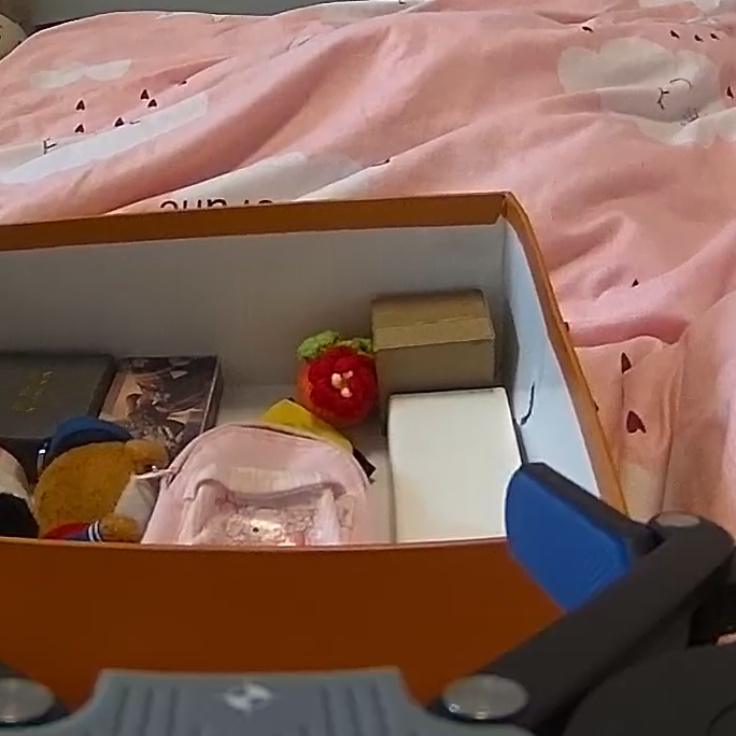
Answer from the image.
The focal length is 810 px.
### If the arm swaps the places of the picture card at (163,401) and the white block at (453,461), which way does the white block at (453,461) travel in the image, right or left?
left

### To set a block down between the white block at (453,461) and the picture card at (163,401) in the image, which side of the picture card at (163,401) should it go on, right or left?
right

